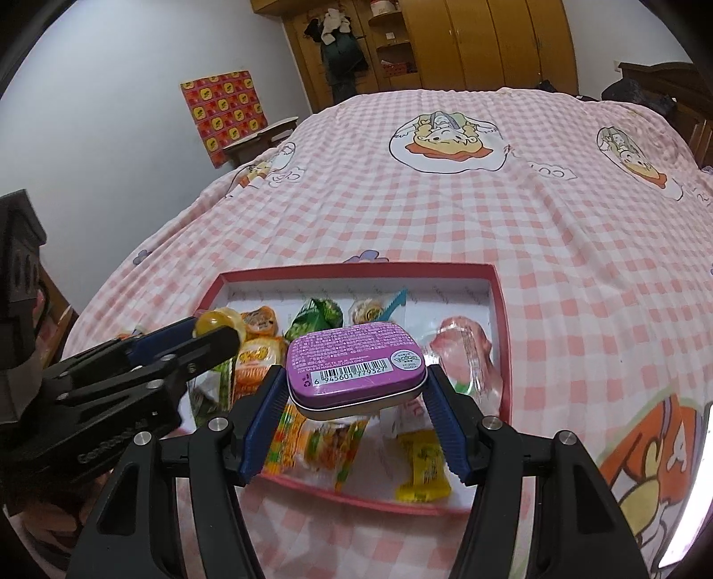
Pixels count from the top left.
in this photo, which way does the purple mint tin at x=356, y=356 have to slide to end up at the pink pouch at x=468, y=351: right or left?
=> right
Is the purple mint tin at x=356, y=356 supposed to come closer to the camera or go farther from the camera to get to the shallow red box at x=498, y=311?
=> farther
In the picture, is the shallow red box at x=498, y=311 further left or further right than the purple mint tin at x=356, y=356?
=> right
